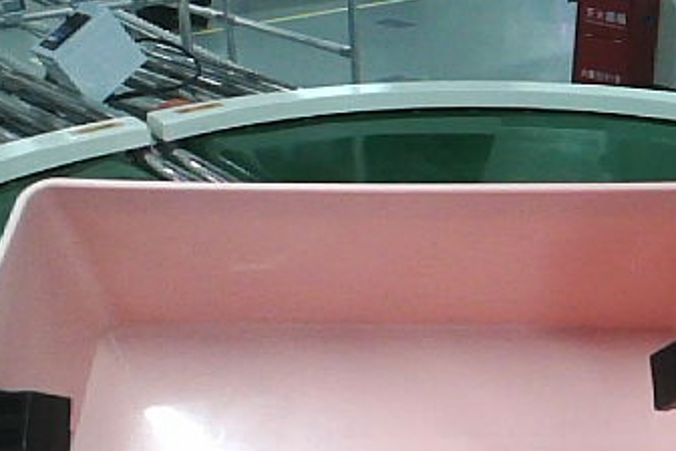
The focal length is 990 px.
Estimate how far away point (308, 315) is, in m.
0.502
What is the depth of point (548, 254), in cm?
47.2
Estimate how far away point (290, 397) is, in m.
0.481
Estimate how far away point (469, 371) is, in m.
0.497
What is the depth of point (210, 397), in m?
0.479
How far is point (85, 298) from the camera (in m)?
0.476
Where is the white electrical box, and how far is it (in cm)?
(87, 47), 196.9 cm
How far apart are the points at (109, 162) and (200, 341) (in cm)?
117.6
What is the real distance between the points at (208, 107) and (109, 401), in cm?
127.9
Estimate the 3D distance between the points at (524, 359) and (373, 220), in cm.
11.0
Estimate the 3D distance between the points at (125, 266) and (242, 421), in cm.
9.2
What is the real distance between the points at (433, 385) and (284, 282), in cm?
8.9
